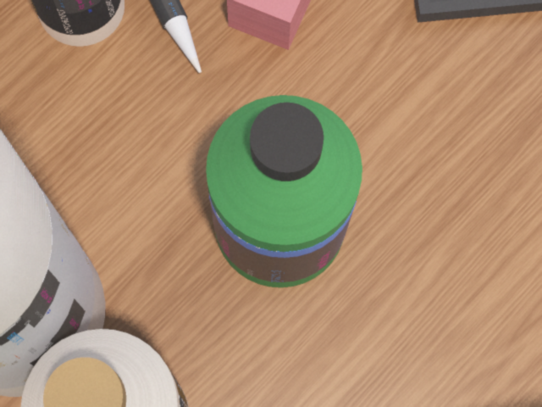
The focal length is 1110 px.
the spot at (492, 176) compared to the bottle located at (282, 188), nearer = the bottle located at (282, 188)
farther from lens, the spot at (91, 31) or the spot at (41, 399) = the spot at (91, 31)
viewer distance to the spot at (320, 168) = 0.467m
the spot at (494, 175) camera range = 0.596m
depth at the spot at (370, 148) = 0.599m
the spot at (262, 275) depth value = 0.553m
